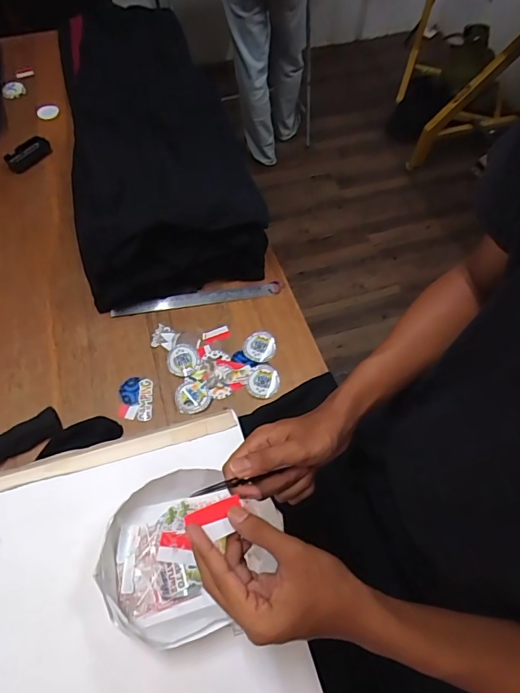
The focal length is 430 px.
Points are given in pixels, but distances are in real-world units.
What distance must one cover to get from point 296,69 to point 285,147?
1.226ft

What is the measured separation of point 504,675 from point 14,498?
52.0 centimetres

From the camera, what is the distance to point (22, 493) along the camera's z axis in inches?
20.55

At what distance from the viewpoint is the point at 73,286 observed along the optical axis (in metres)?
0.88

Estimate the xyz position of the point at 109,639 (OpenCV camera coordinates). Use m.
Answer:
(-0.159, 0.311, 0.456)

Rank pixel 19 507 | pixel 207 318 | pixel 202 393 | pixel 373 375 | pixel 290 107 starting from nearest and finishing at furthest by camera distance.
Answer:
pixel 373 375 < pixel 19 507 < pixel 202 393 < pixel 207 318 < pixel 290 107

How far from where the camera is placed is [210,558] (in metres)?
0.35

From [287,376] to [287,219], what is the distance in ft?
4.72

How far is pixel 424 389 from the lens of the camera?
0.46 metres

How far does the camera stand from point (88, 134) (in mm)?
1095

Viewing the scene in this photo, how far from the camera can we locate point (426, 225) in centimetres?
211.3

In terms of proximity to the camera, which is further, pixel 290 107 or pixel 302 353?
pixel 290 107

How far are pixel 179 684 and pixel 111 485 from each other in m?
0.22

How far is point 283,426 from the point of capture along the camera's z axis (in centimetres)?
42.3

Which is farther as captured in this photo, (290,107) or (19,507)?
(290,107)

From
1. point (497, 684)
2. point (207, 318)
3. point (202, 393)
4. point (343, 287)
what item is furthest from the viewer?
point (343, 287)

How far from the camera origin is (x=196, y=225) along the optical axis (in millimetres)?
752

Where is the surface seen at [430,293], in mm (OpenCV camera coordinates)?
(192, -60, 485)

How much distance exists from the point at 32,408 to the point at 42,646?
395 millimetres

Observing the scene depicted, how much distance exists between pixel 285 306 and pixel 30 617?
62.8cm

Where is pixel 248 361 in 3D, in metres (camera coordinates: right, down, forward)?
(-0.021, 0.028, 0.811)

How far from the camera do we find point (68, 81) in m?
1.09

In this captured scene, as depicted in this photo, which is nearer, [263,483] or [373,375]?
[263,483]
